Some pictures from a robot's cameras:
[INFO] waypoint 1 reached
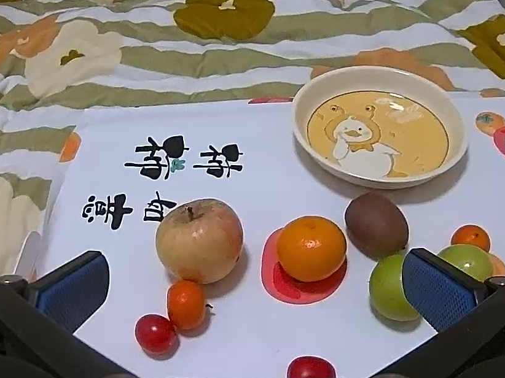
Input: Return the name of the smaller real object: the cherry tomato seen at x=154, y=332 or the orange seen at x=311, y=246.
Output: cherry tomato
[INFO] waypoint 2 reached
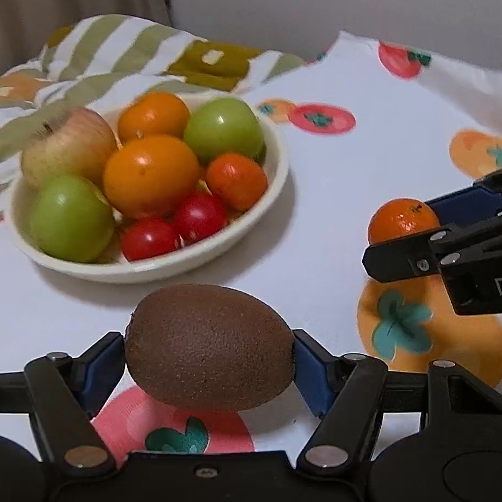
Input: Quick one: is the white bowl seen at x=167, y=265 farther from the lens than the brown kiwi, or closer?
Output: farther
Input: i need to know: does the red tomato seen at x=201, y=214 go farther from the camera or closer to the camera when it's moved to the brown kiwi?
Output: closer
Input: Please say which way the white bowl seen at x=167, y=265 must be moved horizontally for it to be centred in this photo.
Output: right
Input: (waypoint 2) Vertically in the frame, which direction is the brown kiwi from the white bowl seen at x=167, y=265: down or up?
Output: down
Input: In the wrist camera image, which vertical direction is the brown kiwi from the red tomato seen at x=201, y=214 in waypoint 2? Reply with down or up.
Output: down
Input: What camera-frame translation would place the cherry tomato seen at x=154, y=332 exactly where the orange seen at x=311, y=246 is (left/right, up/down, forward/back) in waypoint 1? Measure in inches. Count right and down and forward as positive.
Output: (4.8, -2.5, 1.4)
